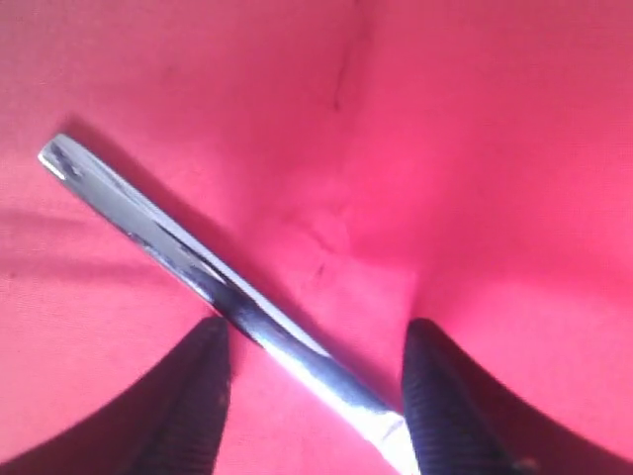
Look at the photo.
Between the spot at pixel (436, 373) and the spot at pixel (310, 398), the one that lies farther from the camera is the spot at pixel (310, 398).
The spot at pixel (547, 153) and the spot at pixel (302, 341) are 0.08 m apart.
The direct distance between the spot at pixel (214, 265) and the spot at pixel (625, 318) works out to 0.11 m.
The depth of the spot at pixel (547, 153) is 0.13 m.
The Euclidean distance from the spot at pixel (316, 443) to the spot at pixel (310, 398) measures 0.01 m.
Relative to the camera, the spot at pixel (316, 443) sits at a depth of 0.12 m.
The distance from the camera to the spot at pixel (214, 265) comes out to 0.12 m.
